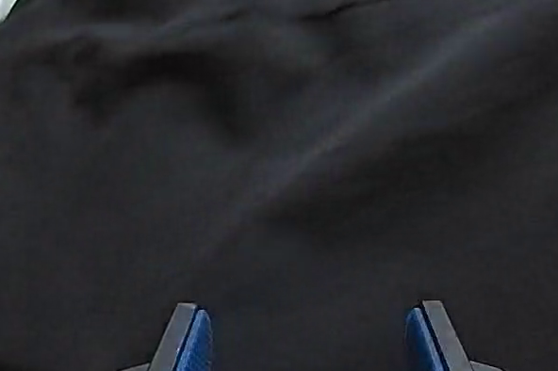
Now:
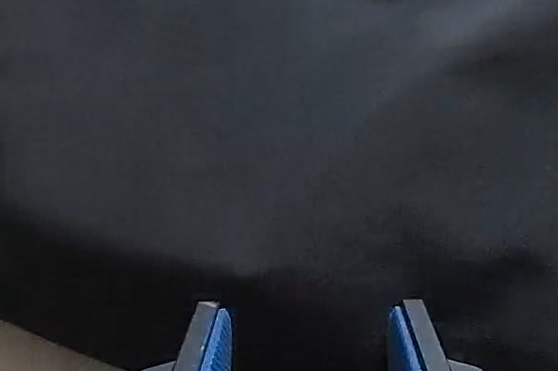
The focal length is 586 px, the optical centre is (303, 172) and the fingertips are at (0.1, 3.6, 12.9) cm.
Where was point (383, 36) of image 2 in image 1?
[229, 184]
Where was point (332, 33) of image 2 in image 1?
[195, 181]
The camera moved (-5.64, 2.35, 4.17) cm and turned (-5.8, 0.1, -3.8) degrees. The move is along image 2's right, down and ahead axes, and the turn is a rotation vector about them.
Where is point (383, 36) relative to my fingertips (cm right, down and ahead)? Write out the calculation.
Match in image 1: (229, 184)
Lens distortion: small
Corrected for the turn = (229, 184) rotated by (5.8, -0.1, 3.8) degrees = (229, 120)
Disparity in x = 229 - 383 = -154 px
Pixels from centre = 229 - 303 = -74 px
Depth = (focal length × move right - pixels from centre × move ahead) / disparity = (586 × (-5.64) - (-74) × 4.17) / (-154) = (-3305.04 - (-308.58)) / (-154) = -2996.46 / (-154) = 19.5 cm
Right of the camera ≈ 2.7 cm
Down from the camera ≈ -4.7 cm
From the fingertips = (right, down, depth) - fingertips = (2.7, -4.7, 19.5) - (0.1, 3.6, 12.9) = (2.6, -8.3, 6.6) cm
Between the fingers? no
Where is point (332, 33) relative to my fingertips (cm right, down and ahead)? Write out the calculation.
Match in image 1: (195, 181)
Lens distortion: small
Corrected for the turn = (195, 181) rotated by (5.8, -0.1, 3.8) degrees = (195, 114)
Disparity in x = 195 - 332 = -137 px
Pixels from centre = 195 - 303 = -108 px
Depth = (focal length × move right - pixels from centre × move ahead) / disparity = (586 × (-5.64) - (-108) × 4.17) / (-137) = (-3305.04 - (-450.36)) / (-137) = -2854.68 / (-137) = 20.8 cm
Right of the camera = (x - centre x) × depth / focal length = (332 - 303) × 20.8 / 586 = 1.0 cm
Down from the camera = (y - centre y) × depth / focal length = (33 - 172) × 20.8 / 586 = -4.9 cm
From the fingertips = (right, down, depth) - fingertips = (1.0, -4.9, 20.8) - (0.1, 3.6, 12.9) = (0.9, -8.5, 7.9) cm
Between the fingers? no
